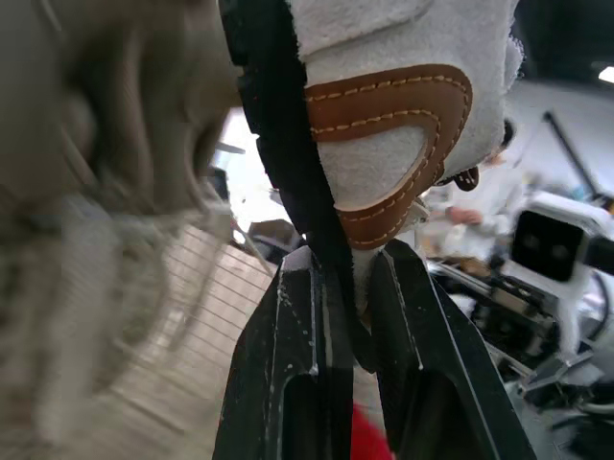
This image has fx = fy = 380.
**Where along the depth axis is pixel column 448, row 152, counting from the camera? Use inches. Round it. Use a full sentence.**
The depth of pixel column 448, row 152 is 3 inches.

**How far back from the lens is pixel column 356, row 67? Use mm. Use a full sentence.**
Pixel column 356, row 67 is at a depth of 62 millimeters.

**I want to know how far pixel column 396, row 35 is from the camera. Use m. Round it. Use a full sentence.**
Pixel column 396, row 35 sits 0.06 meters from the camera.

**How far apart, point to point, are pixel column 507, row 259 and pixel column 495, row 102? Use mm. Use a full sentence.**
Pixel column 507, row 259 and pixel column 495, row 102 are 179 millimeters apart.

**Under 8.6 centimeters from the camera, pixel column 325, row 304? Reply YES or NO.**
YES

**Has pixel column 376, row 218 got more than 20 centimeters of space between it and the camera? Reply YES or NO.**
NO

